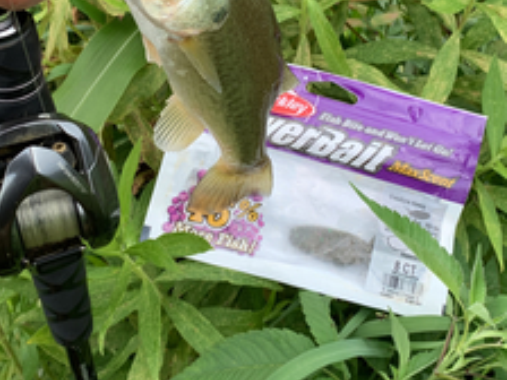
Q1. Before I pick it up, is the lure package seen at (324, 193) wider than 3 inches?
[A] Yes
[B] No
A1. [A] Yes

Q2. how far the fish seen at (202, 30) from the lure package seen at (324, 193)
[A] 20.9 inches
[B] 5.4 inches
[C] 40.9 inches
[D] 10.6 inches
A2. [B] 5.4 inches

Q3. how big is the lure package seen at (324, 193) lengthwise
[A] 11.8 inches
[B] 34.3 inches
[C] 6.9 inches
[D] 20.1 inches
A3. [C] 6.9 inches

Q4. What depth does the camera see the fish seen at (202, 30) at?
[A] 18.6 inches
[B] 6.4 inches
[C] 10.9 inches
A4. [A] 18.6 inches

